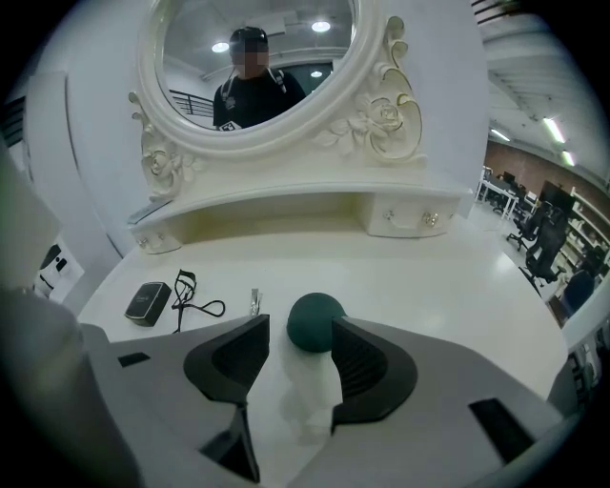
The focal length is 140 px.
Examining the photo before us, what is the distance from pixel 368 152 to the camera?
0.235 meters

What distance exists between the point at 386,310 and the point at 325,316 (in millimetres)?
64

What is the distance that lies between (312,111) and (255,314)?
0.310 m

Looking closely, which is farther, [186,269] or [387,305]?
[186,269]

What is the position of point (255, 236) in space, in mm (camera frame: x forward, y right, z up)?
(264, -89, 15)

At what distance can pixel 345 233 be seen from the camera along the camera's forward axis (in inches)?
9.41

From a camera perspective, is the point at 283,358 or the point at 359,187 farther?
the point at 359,187

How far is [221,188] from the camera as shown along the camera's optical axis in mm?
289

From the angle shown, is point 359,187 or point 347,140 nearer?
point 359,187

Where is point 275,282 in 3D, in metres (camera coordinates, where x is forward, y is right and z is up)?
(0.172, -0.034, -0.046)

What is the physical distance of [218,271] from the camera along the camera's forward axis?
198 mm

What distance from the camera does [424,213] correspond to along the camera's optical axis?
7.02 inches

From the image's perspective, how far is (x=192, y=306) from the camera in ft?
0.463

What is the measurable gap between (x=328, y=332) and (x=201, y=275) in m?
0.198

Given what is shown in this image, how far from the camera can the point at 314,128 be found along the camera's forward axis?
0.702ft

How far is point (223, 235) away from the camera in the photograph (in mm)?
283

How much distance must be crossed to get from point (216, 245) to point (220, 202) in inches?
4.00

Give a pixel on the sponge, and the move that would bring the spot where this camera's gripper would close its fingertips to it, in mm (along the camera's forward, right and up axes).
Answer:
(315, 320), offset (7, 18, -11)
